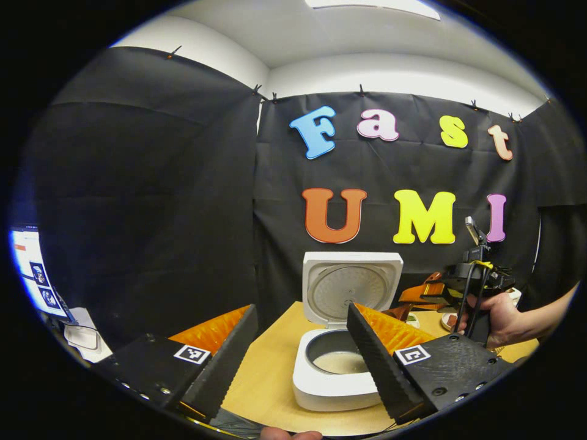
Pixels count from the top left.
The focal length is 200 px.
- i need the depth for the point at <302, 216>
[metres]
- 0.970m
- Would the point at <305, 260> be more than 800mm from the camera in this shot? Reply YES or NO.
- NO
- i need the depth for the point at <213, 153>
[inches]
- 30.3in
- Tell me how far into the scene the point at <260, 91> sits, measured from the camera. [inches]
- 38.8in
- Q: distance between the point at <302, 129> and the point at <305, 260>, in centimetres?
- 87.2cm
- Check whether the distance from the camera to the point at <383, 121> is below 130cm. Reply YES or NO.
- YES
